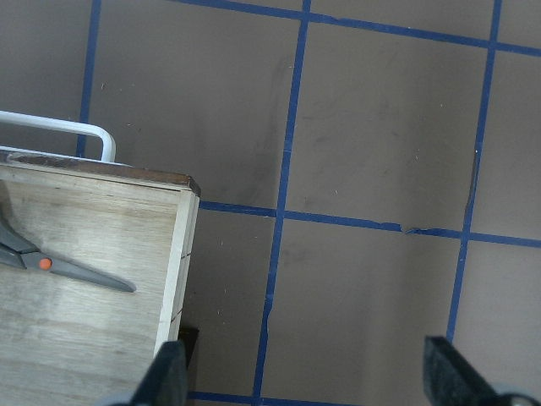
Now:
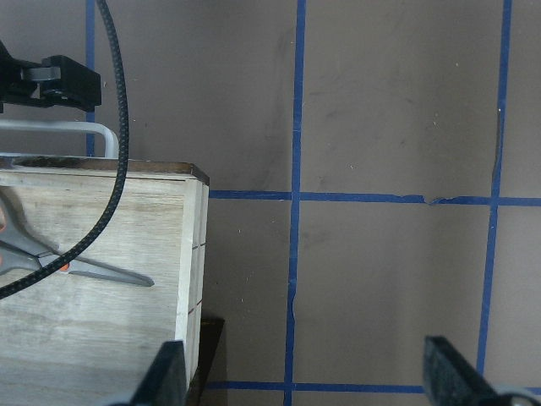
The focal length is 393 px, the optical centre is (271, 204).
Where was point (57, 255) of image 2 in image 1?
[40, 253]
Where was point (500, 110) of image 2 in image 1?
[476, 151]
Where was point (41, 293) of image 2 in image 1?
[20, 290]
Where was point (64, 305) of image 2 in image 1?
[42, 304]
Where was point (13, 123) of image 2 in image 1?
[12, 117]
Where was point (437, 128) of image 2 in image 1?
[418, 163]
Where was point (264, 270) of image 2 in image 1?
[242, 283]
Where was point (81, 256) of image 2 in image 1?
[65, 256]
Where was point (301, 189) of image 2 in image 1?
[286, 208]
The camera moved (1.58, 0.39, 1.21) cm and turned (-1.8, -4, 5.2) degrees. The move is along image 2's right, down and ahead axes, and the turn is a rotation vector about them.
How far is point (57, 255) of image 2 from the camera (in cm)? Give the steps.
Same point in image 1: (40, 253)
Lens distortion: small
Corrected for the turn = (40, 253) rotated by (1.8, 4, -5.2) degrees = (81, 258)
Parallax in x = 81 - 57 = 24 px
Pixels from centre = 81 - 271 = -190 px
Depth = (focal length * move right - pixels from centre * move ahead) / parallax = (393 * 1.58 - (-190) * 1.21) / 24 = (620.94 - (-229.9)) / 24 = 850.84 / 24 = 35.5 cm
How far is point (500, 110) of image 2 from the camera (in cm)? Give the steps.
Same point in image 1: (476, 151)
Lens distortion: small
Corrected for the turn = (476, 151) rotated by (1.8, 4, -5.2) degrees = (507, 115)
Parallax in x = 507 - 500 = 7 px, too small to triangulate
Depth ~ 45.7 cm
